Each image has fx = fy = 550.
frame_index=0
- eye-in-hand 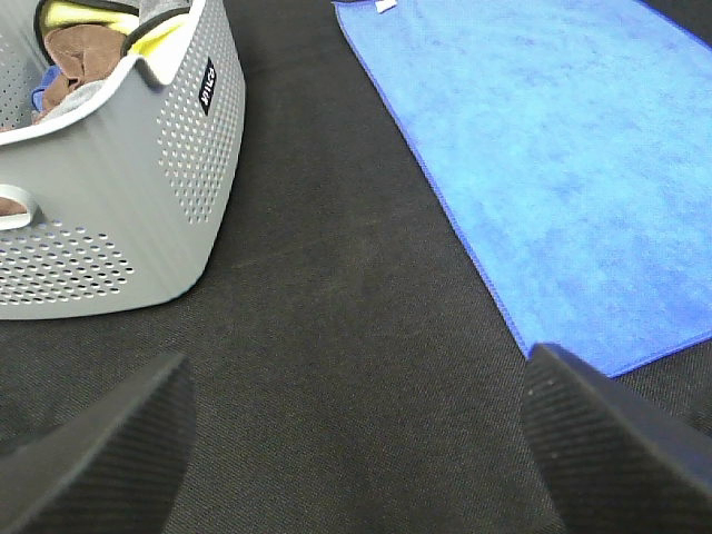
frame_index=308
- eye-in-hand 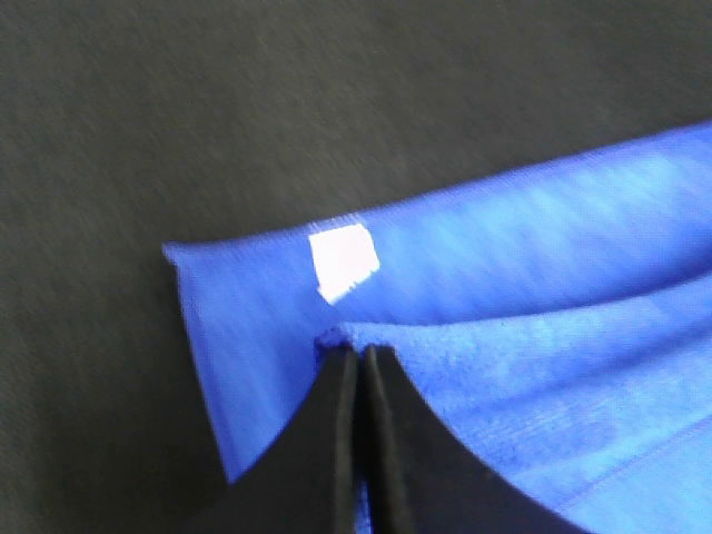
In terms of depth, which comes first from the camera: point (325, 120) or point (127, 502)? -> Point (127, 502).
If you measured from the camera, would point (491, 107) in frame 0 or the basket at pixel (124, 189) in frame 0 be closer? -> The basket at pixel (124, 189) in frame 0.
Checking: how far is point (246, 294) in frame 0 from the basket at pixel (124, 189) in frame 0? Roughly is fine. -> 14 cm.
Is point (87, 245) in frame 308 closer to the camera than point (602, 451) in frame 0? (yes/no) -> No.
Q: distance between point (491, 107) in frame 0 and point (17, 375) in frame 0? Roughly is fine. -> 48 cm.
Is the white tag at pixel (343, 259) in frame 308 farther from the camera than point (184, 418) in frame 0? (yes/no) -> Yes.
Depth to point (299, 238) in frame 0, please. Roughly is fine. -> 48 cm.
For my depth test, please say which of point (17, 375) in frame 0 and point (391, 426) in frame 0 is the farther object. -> Point (17, 375) in frame 0.
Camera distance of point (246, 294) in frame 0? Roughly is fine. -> 45 cm.
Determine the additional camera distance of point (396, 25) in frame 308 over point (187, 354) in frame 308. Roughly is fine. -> 9 cm.
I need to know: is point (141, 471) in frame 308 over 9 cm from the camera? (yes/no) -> Yes.
